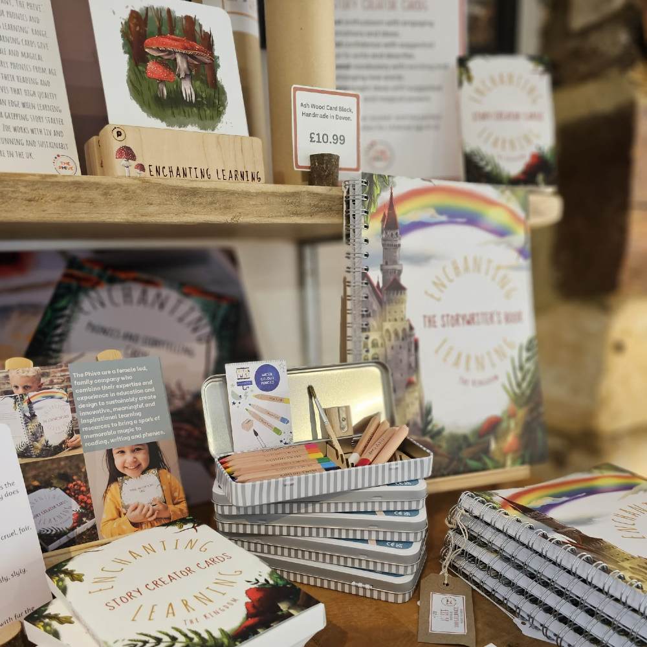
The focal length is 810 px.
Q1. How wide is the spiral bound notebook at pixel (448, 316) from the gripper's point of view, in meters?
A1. 0.200 meters

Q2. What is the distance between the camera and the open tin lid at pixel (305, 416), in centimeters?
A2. 74.3 centimeters

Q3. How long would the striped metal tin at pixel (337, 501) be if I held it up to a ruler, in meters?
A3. 0.173 meters

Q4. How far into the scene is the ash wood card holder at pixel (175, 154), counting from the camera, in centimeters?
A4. 69.9 centimeters

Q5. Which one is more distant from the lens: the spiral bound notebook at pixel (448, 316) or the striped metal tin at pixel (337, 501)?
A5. The spiral bound notebook

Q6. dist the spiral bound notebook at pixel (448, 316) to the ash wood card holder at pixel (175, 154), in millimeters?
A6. 311 millimeters

